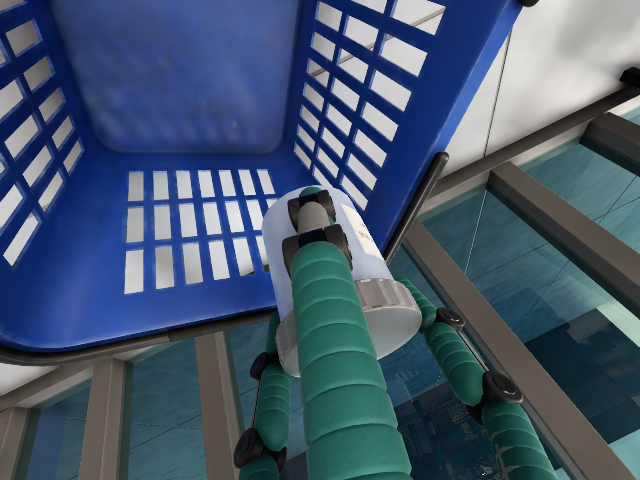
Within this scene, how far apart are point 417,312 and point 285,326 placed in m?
0.06

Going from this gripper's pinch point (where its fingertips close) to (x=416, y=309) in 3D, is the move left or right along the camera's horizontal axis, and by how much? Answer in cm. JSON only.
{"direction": "right", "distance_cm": 3.6}

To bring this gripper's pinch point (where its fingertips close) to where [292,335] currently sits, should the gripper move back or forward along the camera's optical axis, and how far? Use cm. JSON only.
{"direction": "back", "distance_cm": 4.4}

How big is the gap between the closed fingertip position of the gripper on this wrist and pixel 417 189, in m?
0.10

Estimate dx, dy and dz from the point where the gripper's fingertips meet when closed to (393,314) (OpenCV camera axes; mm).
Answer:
(24, 10, -43)

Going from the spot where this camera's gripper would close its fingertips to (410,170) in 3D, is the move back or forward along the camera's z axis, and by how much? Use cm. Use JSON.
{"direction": "forward", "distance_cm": 4.5}

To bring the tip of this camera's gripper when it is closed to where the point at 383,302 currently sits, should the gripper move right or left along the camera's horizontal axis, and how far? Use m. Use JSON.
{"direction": "right", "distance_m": 0.018}

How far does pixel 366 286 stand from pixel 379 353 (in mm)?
59

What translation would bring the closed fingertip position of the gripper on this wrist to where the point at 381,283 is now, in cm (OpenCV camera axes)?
(1.9, -0.4, -3.9)

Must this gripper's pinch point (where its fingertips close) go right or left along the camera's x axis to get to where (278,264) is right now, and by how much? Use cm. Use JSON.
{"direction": "left", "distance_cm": 3.2}

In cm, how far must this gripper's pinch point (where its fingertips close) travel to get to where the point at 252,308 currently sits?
12.2

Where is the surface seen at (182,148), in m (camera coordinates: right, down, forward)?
(-0.172, -0.115, 0.365)

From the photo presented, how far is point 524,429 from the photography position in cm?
10.0

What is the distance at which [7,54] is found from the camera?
0.19 metres

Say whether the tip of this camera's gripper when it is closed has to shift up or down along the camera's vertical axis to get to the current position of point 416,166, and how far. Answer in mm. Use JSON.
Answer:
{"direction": "up", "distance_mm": 78}

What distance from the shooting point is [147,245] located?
0.28 m

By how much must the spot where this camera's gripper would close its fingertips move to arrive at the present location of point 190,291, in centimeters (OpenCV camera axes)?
(-12.5, 2.2, 8.6)

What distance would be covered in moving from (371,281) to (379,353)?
5.9 centimetres

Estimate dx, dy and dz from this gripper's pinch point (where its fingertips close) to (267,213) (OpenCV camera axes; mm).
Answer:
(-43, -41, 13)

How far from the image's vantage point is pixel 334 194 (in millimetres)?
183
